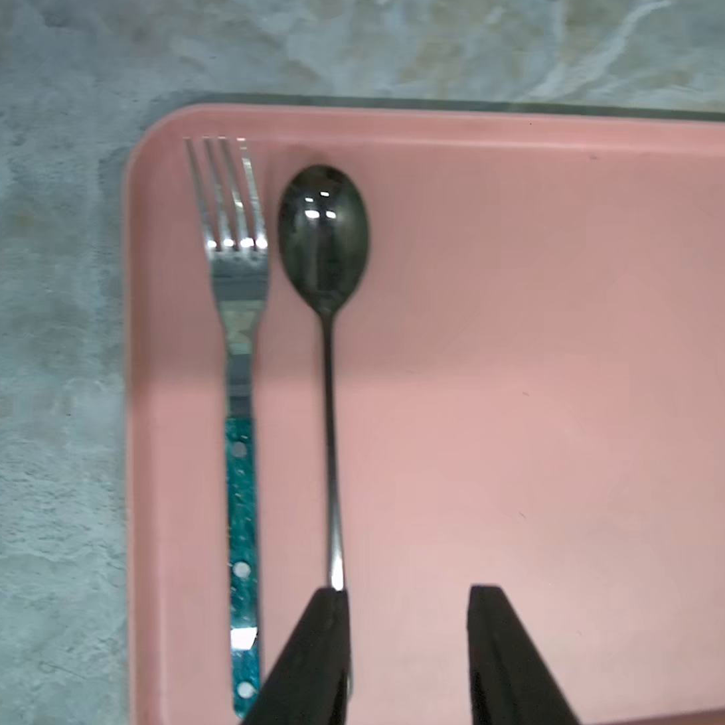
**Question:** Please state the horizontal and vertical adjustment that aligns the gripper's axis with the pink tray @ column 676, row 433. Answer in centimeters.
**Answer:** right by 12.6; down by 4.0

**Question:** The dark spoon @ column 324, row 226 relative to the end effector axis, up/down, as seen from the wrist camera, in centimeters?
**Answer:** up by 4.9

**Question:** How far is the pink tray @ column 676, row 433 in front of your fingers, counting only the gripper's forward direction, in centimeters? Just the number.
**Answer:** 11.0

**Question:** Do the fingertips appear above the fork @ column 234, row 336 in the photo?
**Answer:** no

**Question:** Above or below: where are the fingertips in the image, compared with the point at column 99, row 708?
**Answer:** above

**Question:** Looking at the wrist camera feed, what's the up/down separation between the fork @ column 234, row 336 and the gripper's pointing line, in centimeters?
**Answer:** up by 0.9

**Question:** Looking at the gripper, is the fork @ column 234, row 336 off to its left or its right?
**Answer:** left

